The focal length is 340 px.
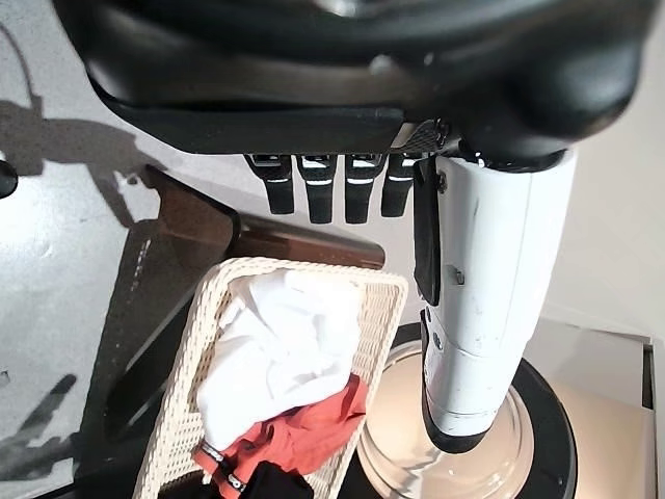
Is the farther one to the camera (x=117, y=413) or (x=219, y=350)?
(x=117, y=413)

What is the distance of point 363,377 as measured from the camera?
1.591 ft

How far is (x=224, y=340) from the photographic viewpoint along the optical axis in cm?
32.3

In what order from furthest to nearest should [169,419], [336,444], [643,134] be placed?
1. [643,134]
2. [336,444]
3. [169,419]

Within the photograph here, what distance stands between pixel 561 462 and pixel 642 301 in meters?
1.159

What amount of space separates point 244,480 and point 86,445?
1.292 ft

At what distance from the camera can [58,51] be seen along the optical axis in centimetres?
47.7

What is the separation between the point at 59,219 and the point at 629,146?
1.762 m

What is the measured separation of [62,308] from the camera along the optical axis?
0.521 metres

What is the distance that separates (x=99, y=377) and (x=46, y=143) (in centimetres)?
38.4

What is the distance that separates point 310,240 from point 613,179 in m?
1.487

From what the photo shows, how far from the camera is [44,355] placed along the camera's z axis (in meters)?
0.511

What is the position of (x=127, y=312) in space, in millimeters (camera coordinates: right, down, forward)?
(-381, 119, 588)

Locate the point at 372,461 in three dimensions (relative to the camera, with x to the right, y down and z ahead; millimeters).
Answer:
(47, 362, 560)

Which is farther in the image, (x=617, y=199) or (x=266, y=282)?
(x=617, y=199)

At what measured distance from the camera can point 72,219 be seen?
51.5 centimetres

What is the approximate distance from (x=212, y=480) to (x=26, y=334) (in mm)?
355

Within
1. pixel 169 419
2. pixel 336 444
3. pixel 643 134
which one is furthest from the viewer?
pixel 643 134

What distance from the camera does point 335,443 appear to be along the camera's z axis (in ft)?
1.538

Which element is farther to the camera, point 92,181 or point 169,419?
point 92,181

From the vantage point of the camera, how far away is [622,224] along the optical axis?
1.339 metres

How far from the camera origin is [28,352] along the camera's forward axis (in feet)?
1.629

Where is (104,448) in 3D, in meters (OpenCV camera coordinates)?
(-0.430, 0.366, 0.597)
